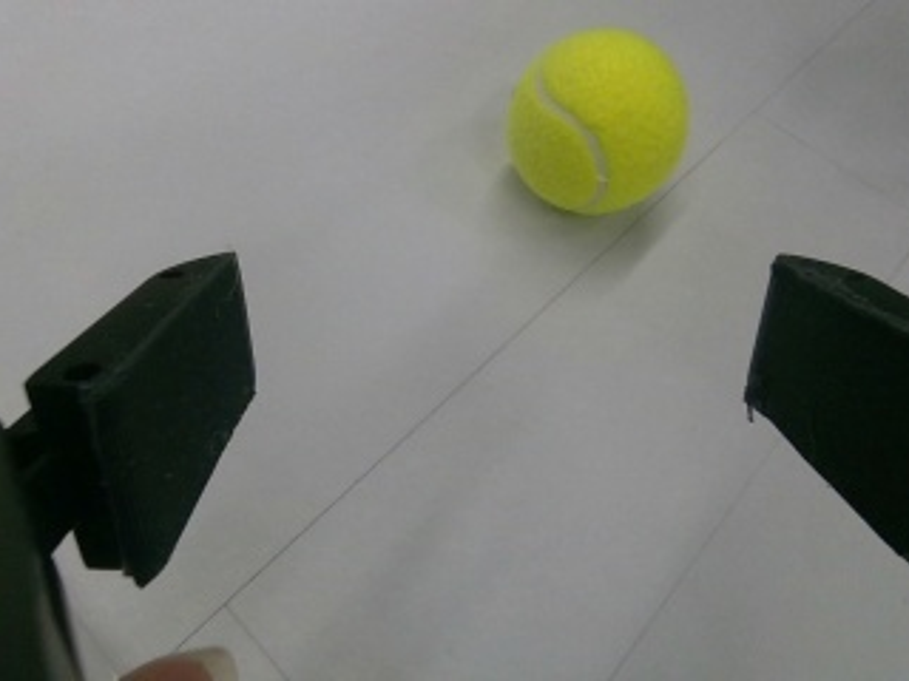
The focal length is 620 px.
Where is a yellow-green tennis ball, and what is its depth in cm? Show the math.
Location: (597, 109)
Edges: (509, 122), (686, 122)
Size in pixels = 686 - 509 = 177 px
Physical size ≈ 6.1 cm
Depth = focal length × physical size / size in pixels = 620 × 6.1 / 177 = 21.4 cm
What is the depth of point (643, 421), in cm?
21.0
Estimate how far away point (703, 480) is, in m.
0.201
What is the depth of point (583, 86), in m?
0.204
